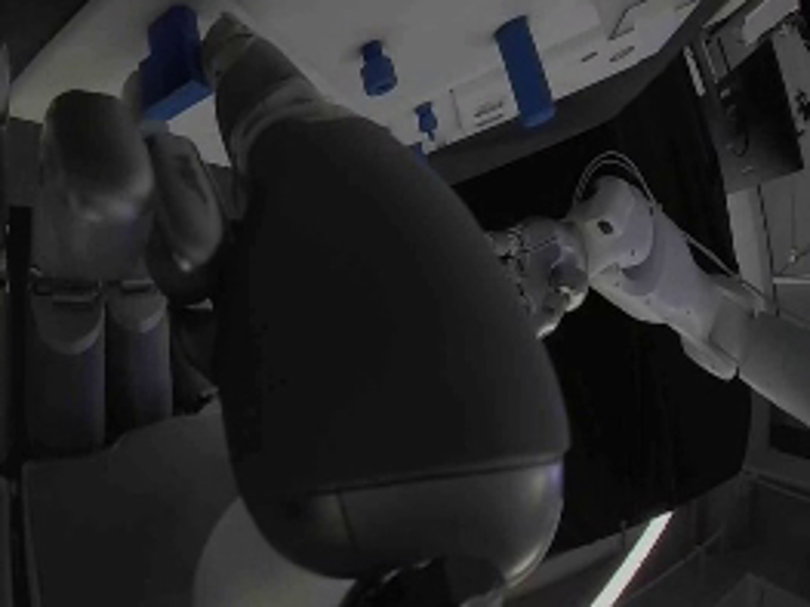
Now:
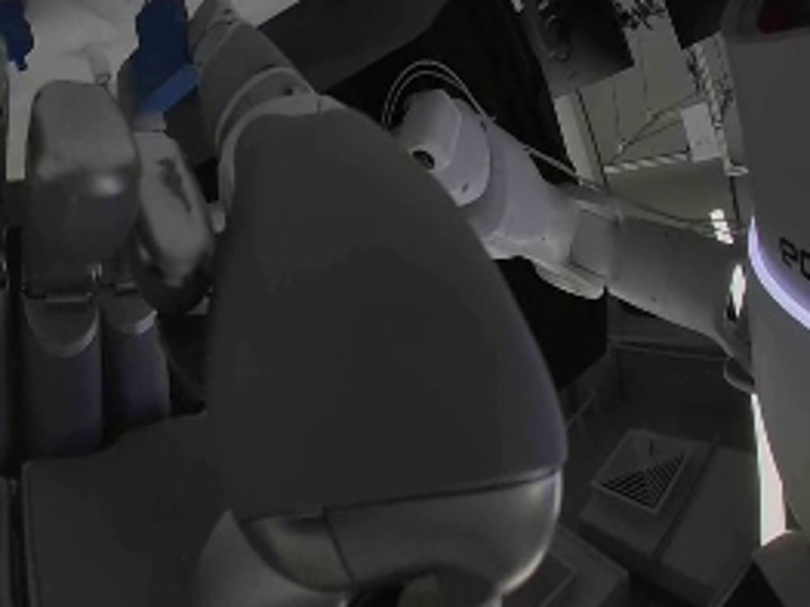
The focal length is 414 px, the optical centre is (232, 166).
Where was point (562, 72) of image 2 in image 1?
[737, 167]
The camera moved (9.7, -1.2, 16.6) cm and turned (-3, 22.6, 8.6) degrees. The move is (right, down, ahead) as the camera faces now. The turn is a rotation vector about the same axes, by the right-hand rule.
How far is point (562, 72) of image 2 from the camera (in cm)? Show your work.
Match in image 1: (737, 167)
Lens distortion: too large to triangulate
Estimated depth ≈ 116.3 cm
